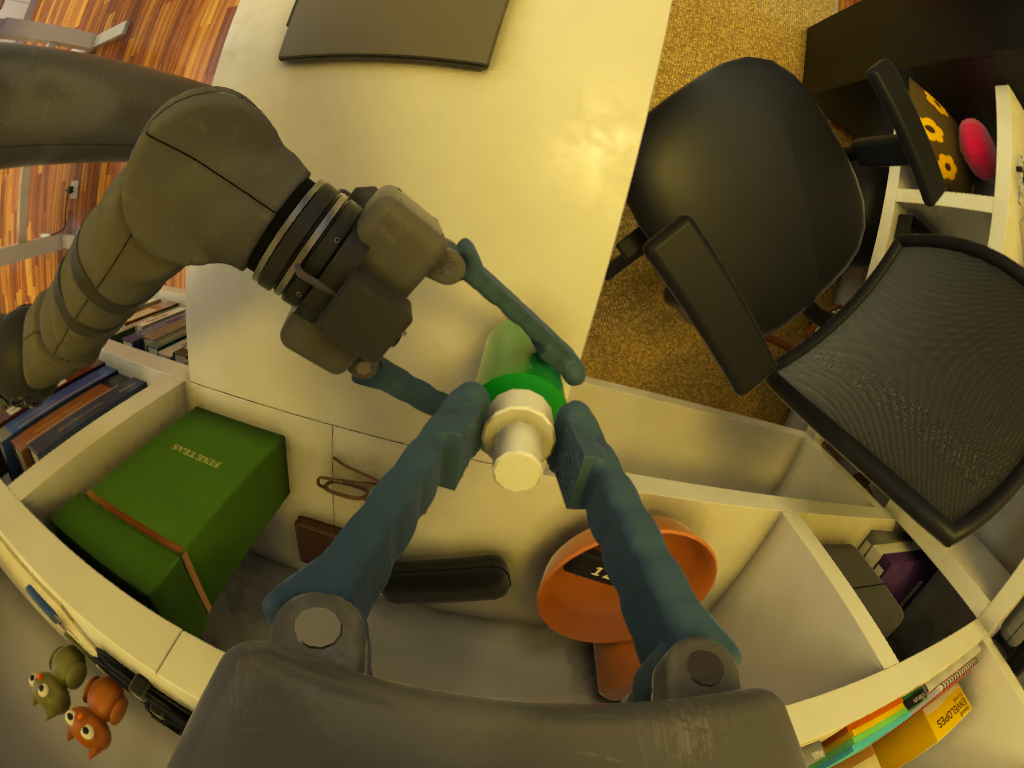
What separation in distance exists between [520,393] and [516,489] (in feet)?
0.14

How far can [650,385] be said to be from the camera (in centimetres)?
117.3

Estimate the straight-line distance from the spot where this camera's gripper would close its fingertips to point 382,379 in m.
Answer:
0.10

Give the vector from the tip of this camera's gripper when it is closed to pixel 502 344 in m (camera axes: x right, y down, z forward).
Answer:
(-0.010, -0.047, 0.110)

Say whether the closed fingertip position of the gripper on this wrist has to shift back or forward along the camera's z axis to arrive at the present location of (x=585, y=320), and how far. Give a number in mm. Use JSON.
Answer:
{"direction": "forward", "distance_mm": 194}

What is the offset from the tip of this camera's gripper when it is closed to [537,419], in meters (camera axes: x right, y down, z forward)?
(0.007, -0.004, -0.017)

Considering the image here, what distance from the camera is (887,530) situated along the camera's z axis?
0.50 metres

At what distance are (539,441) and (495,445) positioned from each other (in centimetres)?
1.7

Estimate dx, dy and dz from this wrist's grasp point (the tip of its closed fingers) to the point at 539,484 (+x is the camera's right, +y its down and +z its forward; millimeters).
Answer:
(28, 96, 267)

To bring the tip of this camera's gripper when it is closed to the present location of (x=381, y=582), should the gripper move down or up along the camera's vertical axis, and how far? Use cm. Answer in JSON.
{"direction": "down", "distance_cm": 3.2}

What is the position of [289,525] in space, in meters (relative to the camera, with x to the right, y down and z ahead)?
(-0.321, 0.204, 0.489)

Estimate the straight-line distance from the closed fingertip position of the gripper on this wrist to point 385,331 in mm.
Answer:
75

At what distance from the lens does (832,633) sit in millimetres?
293

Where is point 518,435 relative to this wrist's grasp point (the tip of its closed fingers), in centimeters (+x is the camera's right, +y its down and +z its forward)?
(-0.1, 0.1, -2.7)

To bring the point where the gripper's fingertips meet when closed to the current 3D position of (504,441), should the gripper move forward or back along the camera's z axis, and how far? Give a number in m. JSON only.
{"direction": "back", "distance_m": 0.028}

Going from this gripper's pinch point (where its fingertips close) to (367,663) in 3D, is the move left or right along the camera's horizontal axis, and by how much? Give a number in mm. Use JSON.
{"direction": "left", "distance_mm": 32}

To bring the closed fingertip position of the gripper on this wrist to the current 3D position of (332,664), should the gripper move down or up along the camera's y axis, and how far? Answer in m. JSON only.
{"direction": "down", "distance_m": 0.026}

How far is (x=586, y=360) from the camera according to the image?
3.765ft

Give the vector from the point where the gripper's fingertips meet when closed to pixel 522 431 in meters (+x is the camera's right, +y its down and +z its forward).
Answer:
(0.001, 0.000, -0.024)
